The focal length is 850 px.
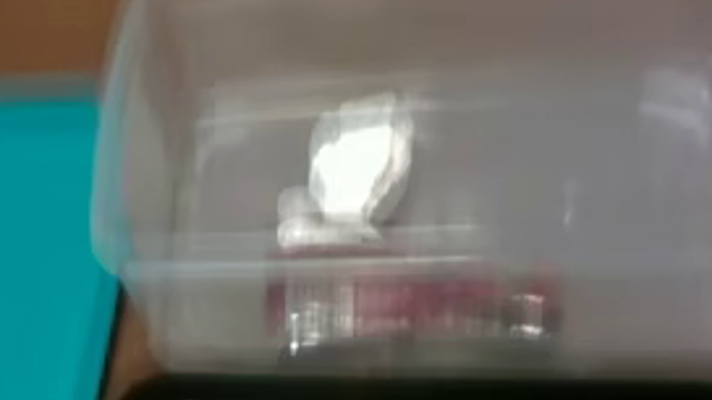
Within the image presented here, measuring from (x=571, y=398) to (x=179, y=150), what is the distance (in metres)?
0.24

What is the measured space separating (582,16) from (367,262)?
0.22m

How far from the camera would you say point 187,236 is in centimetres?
45.7

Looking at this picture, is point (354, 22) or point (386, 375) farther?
point (354, 22)

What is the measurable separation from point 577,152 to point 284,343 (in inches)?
7.60

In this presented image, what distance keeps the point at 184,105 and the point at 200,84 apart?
0.01 meters

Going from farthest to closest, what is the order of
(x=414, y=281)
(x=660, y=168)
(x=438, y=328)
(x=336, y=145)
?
(x=660, y=168) → (x=336, y=145) → (x=438, y=328) → (x=414, y=281)

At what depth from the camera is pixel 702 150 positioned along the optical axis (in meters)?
0.49

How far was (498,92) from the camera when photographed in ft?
1.68

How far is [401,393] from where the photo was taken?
38.7cm

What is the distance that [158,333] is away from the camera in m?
0.40

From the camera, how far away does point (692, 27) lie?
48.3cm

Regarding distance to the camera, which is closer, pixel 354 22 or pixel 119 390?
pixel 119 390

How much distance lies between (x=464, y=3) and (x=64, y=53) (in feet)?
0.89

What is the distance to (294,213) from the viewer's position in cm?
46.7

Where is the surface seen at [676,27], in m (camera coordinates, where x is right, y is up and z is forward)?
(0.157, 0.086, 0.483)

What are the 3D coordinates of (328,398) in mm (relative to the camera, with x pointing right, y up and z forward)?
(-13, -91, 389)

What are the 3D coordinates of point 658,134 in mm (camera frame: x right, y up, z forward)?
(154, 33, 495)

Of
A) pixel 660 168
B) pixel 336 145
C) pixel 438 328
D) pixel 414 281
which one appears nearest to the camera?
pixel 414 281

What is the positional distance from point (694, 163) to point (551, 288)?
0.15 m

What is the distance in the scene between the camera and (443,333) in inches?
15.57

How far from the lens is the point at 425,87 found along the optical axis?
510 mm

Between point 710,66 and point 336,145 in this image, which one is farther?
point 710,66
